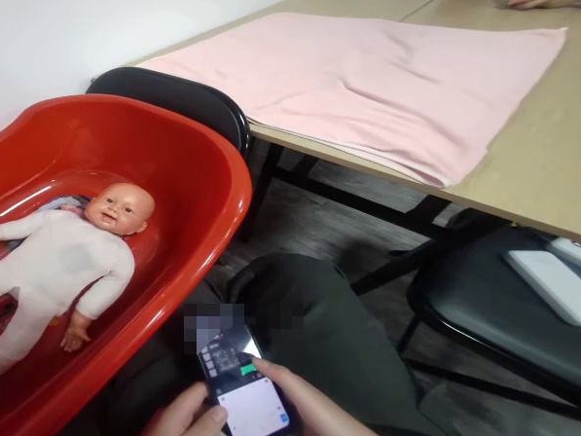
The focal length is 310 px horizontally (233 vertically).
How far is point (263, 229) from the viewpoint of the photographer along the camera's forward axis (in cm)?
120.5

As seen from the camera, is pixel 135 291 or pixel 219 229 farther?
pixel 135 291

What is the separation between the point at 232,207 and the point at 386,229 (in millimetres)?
1058

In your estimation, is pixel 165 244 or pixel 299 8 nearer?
pixel 165 244

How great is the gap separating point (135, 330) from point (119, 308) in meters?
0.17

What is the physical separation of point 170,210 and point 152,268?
0.13 meters

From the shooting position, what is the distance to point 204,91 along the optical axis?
0.48m

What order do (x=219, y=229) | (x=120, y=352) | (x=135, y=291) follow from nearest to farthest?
(x=120, y=352) → (x=219, y=229) → (x=135, y=291)

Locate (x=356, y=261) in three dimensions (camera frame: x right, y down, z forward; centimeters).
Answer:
(19.0, 18.2, 131.3)

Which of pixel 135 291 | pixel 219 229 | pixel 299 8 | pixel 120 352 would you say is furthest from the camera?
pixel 299 8

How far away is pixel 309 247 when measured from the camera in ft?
4.09

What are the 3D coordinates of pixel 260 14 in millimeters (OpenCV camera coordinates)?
(-46, -786, 860)

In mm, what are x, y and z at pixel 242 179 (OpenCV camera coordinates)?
(-57, -67, 446)

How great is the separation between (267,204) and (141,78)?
856 mm

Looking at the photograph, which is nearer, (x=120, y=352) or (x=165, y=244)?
(x=120, y=352)

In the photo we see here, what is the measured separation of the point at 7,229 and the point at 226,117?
477 mm

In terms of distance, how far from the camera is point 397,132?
21.41 inches

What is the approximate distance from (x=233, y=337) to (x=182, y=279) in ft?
0.37

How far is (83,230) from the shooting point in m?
0.46

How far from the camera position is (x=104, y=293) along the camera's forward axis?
1.500 feet

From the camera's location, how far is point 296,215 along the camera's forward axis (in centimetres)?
129.6

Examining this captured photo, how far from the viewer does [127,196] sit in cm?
47.6

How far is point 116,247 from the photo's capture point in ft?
1.57
